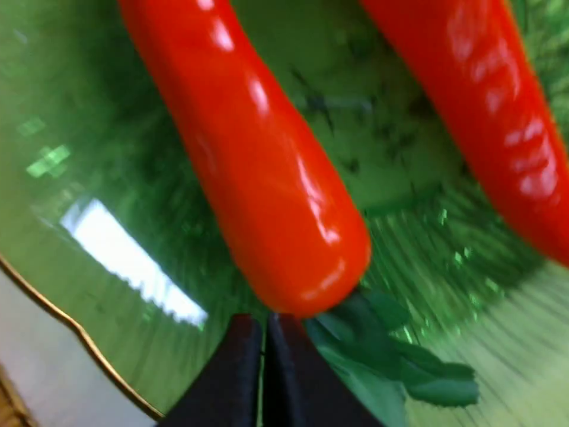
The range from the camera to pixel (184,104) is 0.146 meters.
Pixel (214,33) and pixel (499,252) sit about 0.119 meters from each other.
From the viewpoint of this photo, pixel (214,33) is 0.140 meters away.
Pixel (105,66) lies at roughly 0.164 meters from the camera.
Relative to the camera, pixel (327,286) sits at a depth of 0.153 meters.
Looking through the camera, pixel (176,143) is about 0.176 meters away.
